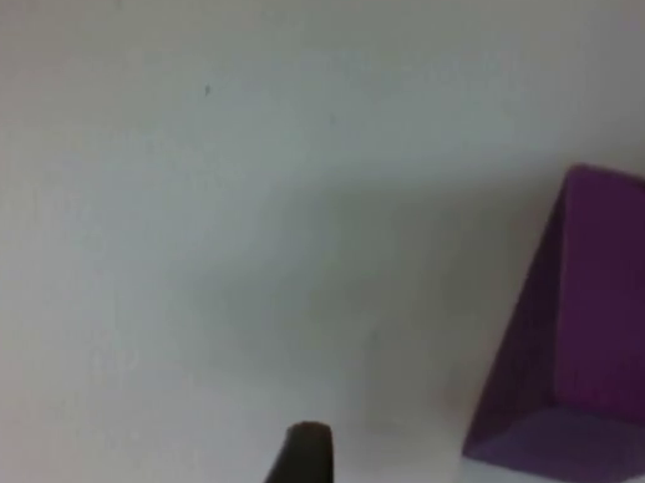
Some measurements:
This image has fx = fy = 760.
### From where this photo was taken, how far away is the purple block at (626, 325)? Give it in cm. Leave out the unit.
12.0

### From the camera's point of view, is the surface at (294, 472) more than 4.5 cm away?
Yes

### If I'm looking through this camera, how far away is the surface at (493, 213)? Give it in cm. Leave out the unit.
13.8

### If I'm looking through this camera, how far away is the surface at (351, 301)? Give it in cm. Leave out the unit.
14.2

